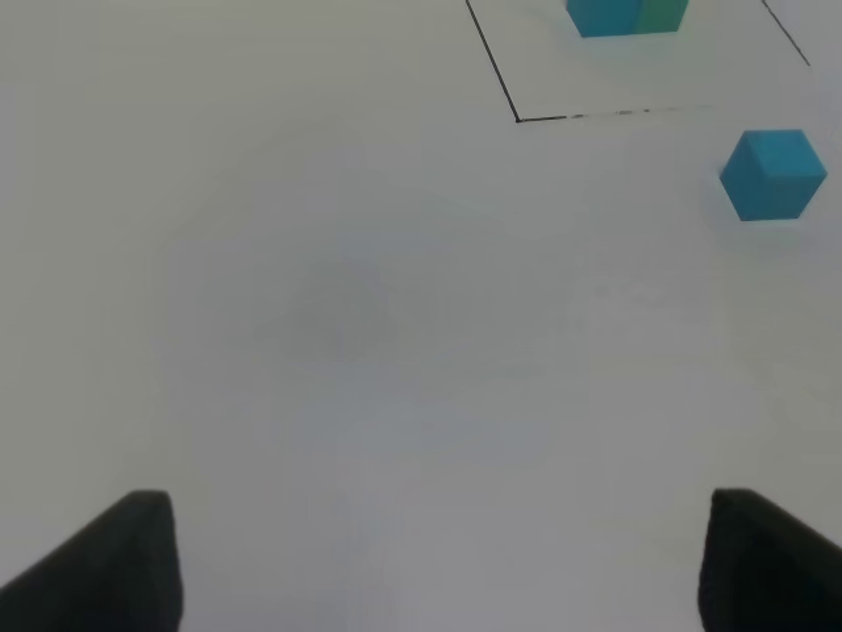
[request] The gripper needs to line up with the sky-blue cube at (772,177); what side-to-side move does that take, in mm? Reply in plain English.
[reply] I need to move sideways to line up with the sky-blue cube at (772,177), and the move is 203 millimetres right.
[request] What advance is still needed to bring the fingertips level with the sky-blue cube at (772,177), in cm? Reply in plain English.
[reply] Measured along the approach axis, the fingertips are short of the sky-blue cube at (772,177) by 37.0 centimetres.
